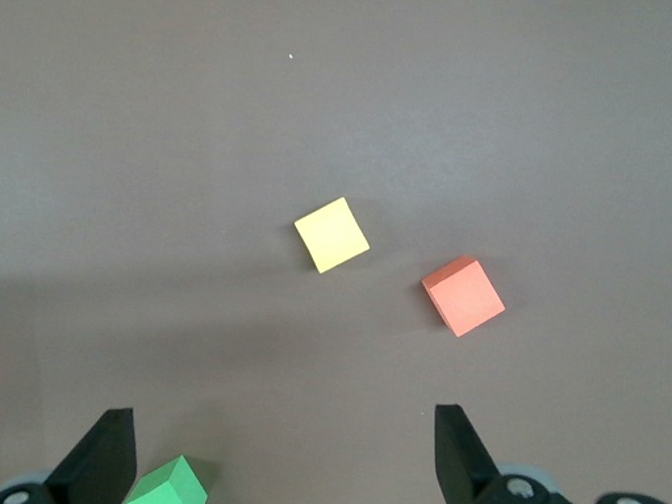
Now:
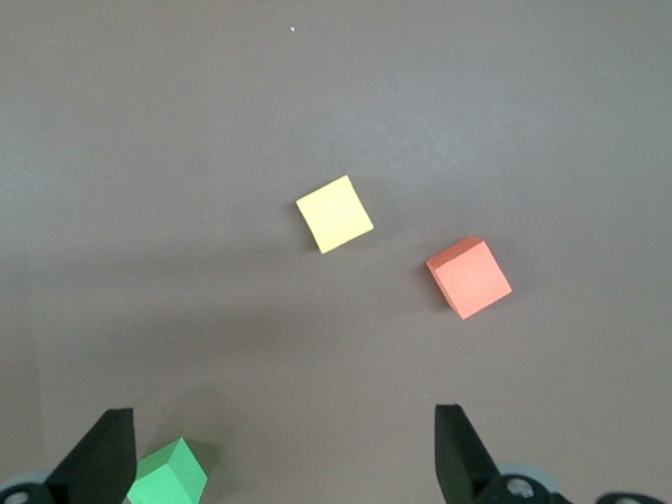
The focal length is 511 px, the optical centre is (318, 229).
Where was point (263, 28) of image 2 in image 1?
[262, 55]
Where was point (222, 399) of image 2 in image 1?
[223, 416]
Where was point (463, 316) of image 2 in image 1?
[458, 333]
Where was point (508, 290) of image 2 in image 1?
[501, 308]
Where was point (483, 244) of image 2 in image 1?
[476, 263]
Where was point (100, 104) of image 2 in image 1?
[104, 128]
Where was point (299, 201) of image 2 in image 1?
[297, 223]
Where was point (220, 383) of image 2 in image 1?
[220, 401]
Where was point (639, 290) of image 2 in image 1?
[630, 307]
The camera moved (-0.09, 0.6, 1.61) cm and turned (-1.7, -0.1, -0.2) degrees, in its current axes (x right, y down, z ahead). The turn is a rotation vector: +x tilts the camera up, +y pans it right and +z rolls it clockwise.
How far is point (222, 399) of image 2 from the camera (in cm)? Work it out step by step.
Match in image 1: (223, 416)
Lens distortion: small
Corrected for the turn = (223, 416) rotated by (1.7, 0.1, 0.2) degrees = (224, 399)
Disparity in x = 224 - 222 = 2 px, too small to triangulate
Depth: about 60.8 cm
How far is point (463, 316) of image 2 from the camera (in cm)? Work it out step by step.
Match in image 1: (458, 333)
Lens distortion: small
Corrected for the turn = (458, 333) rotated by (1.7, 0.1, 0.2) degrees = (458, 318)
Disparity in x = 458 - 463 = -5 px, too small to triangulate
Depth: about 53.7 cm
